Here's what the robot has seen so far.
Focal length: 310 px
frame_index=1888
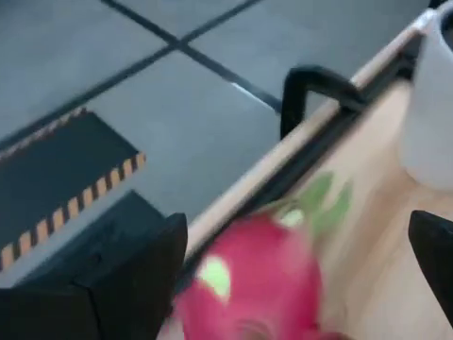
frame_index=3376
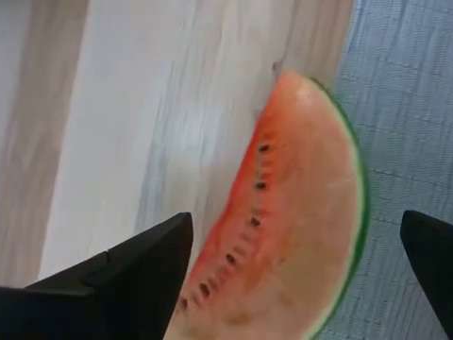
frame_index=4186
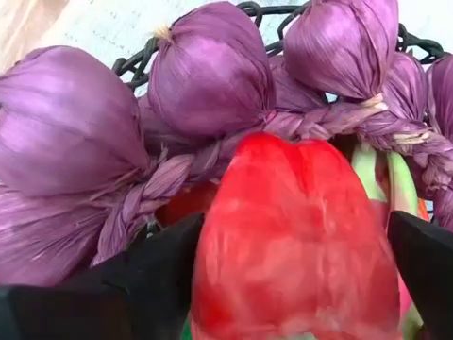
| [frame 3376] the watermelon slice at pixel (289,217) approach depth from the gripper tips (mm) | 16 |
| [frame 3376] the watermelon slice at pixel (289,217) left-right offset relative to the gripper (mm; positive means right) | -2 |
